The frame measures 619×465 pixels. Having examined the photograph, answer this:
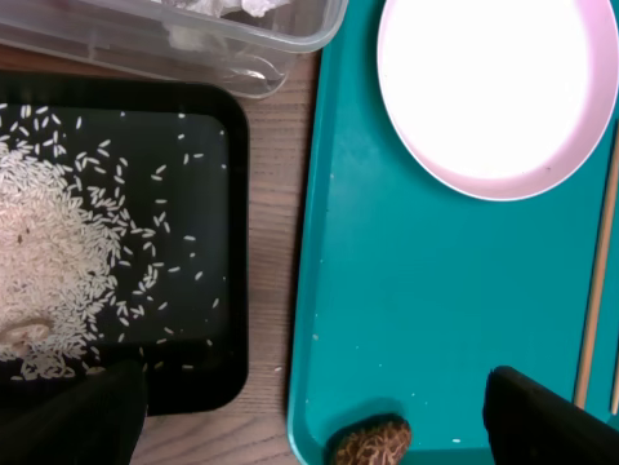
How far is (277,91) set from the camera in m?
0.274

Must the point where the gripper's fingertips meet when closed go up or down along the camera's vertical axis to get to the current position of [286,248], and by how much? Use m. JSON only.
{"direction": "up", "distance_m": 0.023}

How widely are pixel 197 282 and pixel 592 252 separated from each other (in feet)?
1.016

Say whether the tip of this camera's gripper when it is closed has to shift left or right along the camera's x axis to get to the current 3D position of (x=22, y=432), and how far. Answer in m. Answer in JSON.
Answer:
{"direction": "left", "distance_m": 0.043}

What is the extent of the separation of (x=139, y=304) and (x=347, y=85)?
196 mm

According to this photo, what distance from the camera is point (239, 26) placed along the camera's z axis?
166 millimetres

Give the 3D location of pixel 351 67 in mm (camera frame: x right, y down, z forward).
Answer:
(28, -110, 281)

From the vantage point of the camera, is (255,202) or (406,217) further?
(406,217)

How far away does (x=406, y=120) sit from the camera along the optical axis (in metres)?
0.288

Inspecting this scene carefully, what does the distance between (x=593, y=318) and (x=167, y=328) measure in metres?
0.334

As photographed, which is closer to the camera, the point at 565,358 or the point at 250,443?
the point at 250,443

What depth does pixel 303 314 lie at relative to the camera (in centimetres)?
28.3

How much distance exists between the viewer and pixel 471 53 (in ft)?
0.967

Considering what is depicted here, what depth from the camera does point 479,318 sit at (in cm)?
31.8

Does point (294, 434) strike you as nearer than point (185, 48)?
No

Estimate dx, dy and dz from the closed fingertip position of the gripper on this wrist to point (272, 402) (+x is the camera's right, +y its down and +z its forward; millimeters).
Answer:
(-26, 85, 198)

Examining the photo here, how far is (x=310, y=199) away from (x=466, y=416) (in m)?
0.211

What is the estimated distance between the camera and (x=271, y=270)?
0.932 feet

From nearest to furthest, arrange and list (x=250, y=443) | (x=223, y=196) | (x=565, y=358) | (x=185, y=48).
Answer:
(x=185, y=48)
(x=223, y=196)
(x=250, y=443)
(x=565, y=358)

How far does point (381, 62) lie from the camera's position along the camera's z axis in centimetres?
27.1

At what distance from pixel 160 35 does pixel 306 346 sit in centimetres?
21.3

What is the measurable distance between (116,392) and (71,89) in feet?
0.670

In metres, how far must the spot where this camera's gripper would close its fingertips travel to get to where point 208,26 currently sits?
0.142

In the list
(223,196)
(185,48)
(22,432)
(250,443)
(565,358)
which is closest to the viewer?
(22,432)

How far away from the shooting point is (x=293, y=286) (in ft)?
0.945

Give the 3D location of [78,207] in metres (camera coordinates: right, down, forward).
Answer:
(-0.138, -0.015, 0.252)

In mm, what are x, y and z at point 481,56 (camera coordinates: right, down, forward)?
(124, -126, 297)
